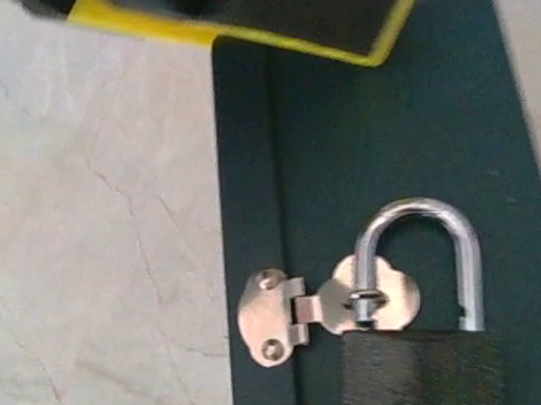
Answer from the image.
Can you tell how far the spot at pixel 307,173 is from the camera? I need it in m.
0.157
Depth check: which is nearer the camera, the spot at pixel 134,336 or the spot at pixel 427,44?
spot at pixel 427,44
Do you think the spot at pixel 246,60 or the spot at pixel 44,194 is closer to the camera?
spot at pixel 246,60
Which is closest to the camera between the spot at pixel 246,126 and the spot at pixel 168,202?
spot at pixel 246,126
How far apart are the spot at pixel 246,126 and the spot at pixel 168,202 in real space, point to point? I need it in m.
0.159
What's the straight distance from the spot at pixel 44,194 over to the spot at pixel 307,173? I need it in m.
0.227
